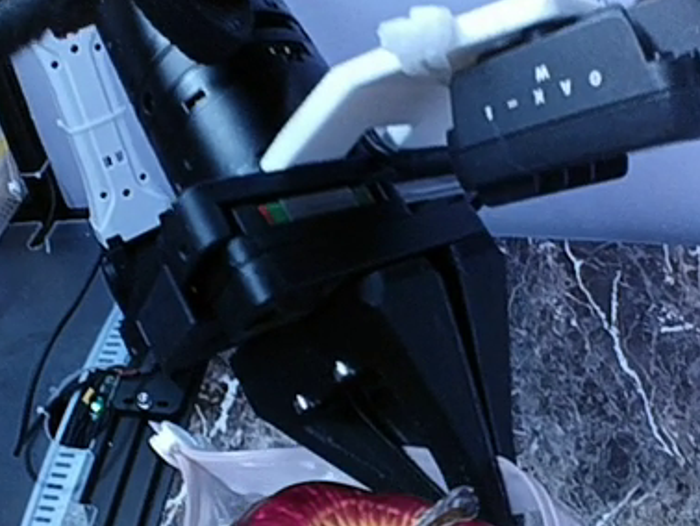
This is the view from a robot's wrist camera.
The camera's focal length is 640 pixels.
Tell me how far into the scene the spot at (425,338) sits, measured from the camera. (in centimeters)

around 13.2 cm

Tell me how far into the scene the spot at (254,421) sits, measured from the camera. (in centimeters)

around 53.0 cm

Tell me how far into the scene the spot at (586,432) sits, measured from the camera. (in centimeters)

around 49.3 cm

